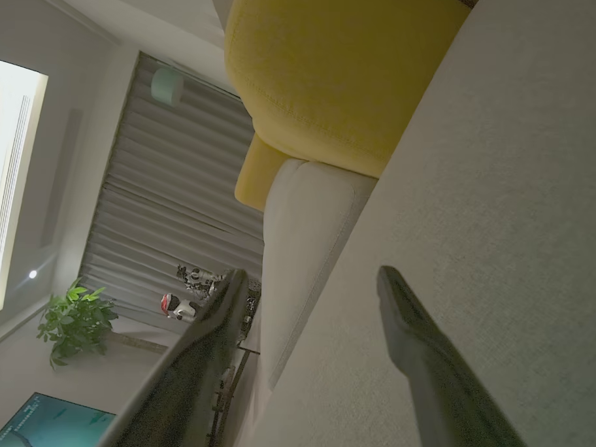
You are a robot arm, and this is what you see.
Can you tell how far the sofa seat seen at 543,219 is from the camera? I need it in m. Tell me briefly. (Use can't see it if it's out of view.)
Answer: Roughly 0.17 m from the viewpoint.
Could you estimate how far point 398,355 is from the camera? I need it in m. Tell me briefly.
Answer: 0.08 m, roughly.
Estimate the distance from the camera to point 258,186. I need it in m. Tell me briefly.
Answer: Depth: 3.01 m.
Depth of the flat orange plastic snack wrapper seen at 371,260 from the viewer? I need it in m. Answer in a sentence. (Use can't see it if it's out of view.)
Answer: can't see it
